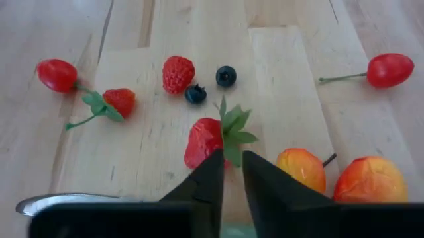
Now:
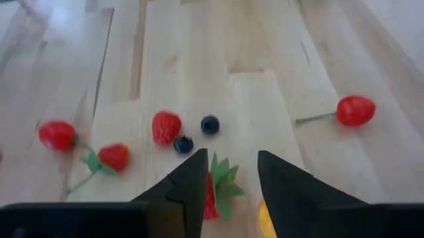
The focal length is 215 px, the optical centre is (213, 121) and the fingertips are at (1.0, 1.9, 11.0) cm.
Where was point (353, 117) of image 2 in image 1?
[386, 75]
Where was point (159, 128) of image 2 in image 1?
[171, 73]
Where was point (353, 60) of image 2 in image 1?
[387, 21]
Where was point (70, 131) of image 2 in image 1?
[73, 73]
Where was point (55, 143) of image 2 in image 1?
[56, 82]
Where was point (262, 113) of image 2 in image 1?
[283, 69]
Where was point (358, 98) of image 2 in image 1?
[394, 55]
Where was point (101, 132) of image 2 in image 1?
[106, 78]
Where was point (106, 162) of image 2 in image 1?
[112, 104]
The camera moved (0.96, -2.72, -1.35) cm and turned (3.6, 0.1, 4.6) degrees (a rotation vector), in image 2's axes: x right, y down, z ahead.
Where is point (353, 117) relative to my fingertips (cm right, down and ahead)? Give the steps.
In image 1: (386, 75)
Lens distortion: small
Corrected for the turn = (386, 75) rotated by (-3.6, -0.1, -4.6) degrees = (379, 76)
Parallax in y = 76 - 117 = -41 px
Pixels from centre = 76 - 121 = -45 px
Depth = (focal length * move down - pixels from centre * move ahead) / parallax = (215 * (-2.72) - (-45) * (-1.35)) / (-41) = (-584.8 - 60.75) / (-41) = -645.55 / (-41) = 15.7 cm
Right of the camera = (x - centre x) * depth / focal length = (353 - 213) * 15.7 / 215 = 10.2 cm
Down from the camera = (y - centre y) * depth / focal length = (117 - 121) * 15.7 / 215 = -0.3 cm
From the fingertips = (right, down, depth) - fingertips = (10.2, -0.3, 15.7) - (1.0, 1.9, 11.0) = (9.2, -2.2, 4.7) cm
Is that point where the fingertips would close? no
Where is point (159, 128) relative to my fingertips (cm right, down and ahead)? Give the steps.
In image 1: (171, 73)
Lens distortion: small
Corrected for the turn = (171, 73) rotated by (-3.6, -0.1, -4.6) degrees = (168, 90)
Parallax in y = 90 - 128 = -38 px
Pixels from centre = 90 - 121 = -31 px
Depth = (focal length * move down - pixels from centre * move ahead) / parallax = (215 * (-2.72) - (-31) * (-1.35)) / (-38) = (-584.8 - 41.85) / (-38) = -626.65 / (-38) = 16.5 cm
Right of the camera = (x - centre x) * depth / focal length = (159 - 213) * 16.5 / 215 = -4.1 cm
Down from the camera = (y - centre y) * depth / focal length = (128 - 121) * 16.5 / 215 = 0.5 cm
From the fingertips = (right, down, depth) - fingertips = (-4.1, 0.5, 16.5) - (1.0, 1.9, 11.0) = (-5.1, -1.4, 5.5) cm
Is that point where the fingertips would close? no
